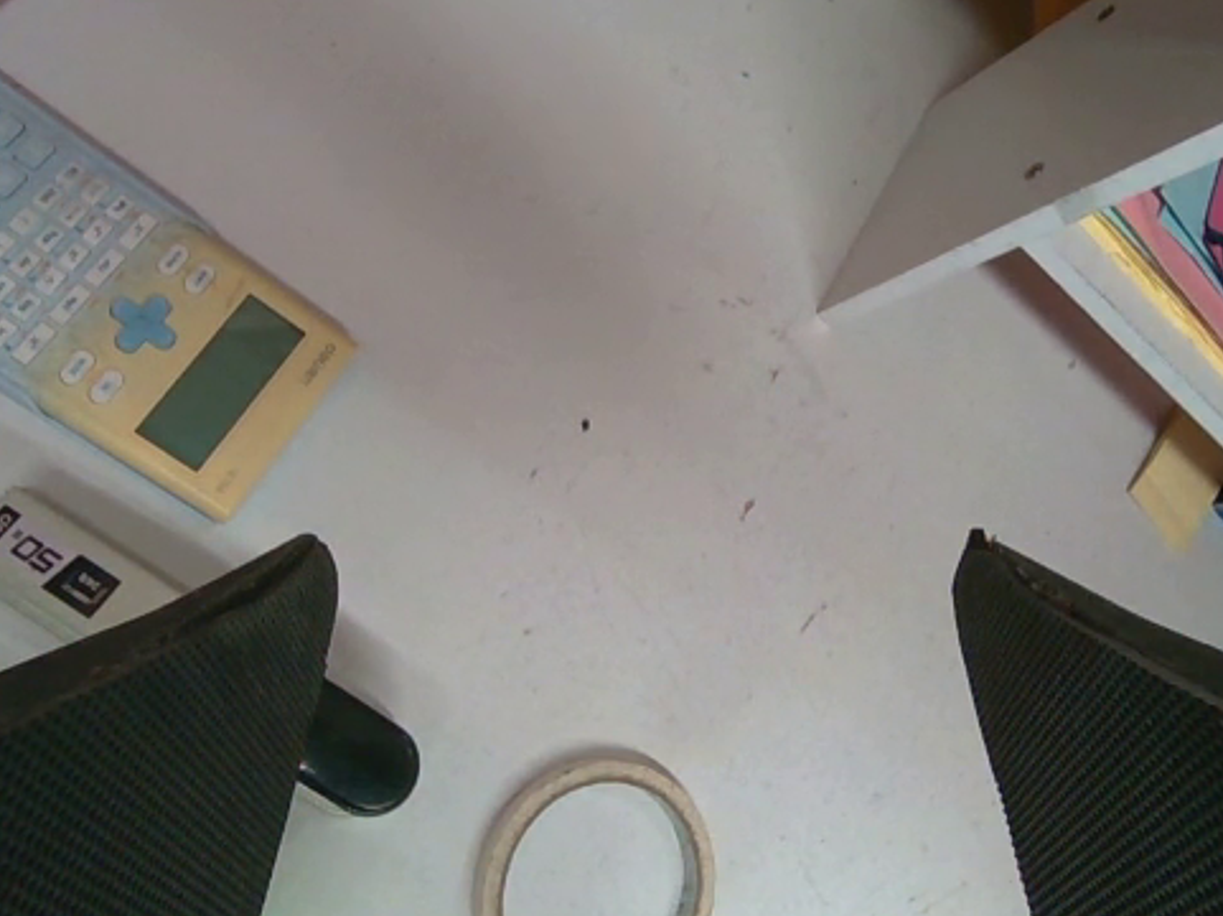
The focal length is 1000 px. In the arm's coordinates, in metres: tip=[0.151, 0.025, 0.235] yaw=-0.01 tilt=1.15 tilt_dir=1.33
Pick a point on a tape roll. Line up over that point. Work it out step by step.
Tape roll: at (593, 886)
Spot straight below the gripper: (348, 616)
Gap right in the image ≈ 0.095 m
Gap up in the image ≈ -0.098 m
Image right, in the arm's axes = (cos(yaw), sin(yaw)) = (cos(-0.01), sin(-0.01)) = (1.000, -0.010)
Image up, in the arm's axes = (-sin(yaw), cos(yaw)) = (0.010, 1.000)
Move = gap right × image right + gap up × image up = 0.095 × (1.000, -0.010) + (-0.098) × (0.010, 1.000) = (0.094, -0.099) m
New position = tip + move = (0.151, 0.025) + (0.094, -0.099) = (0.245, -0.074) m
Length of the move = √(0.094² + (-0.099)²) = 0.137 m
Lined up before moving (within 0.02 m)? 0.137 ≥ 0.02, so no
